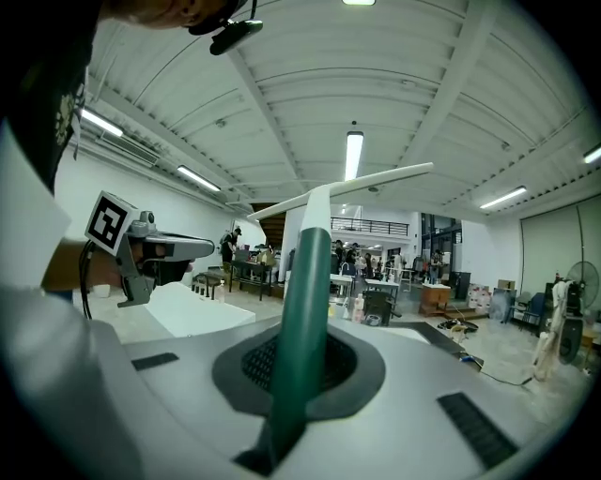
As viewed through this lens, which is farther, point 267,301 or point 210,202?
point 210,202

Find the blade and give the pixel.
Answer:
(349, 186)

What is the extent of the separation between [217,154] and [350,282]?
12.467 feet

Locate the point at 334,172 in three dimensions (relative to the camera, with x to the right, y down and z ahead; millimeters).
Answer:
(636, -1389, 2644)

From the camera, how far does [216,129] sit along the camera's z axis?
63.52 inches

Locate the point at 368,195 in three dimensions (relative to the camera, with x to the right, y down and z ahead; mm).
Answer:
(1650, -1178, 3295)

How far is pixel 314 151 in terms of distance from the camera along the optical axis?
6.849ft

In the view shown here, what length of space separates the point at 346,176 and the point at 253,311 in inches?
117.45

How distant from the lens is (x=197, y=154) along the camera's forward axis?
207.7 centimetres

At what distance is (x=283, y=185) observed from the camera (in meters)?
3.427

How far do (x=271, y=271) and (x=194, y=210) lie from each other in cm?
310.6

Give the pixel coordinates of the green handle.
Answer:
(302, 310)

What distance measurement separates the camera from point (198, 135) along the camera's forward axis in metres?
1.667

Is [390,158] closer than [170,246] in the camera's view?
No

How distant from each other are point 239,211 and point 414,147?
5242 mm

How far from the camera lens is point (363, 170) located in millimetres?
2378

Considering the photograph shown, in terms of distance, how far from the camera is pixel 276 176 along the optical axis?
303.8 centimetres

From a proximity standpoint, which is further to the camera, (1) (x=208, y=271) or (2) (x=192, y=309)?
(1) (x=208, y=271)

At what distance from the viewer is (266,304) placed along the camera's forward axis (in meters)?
3.026
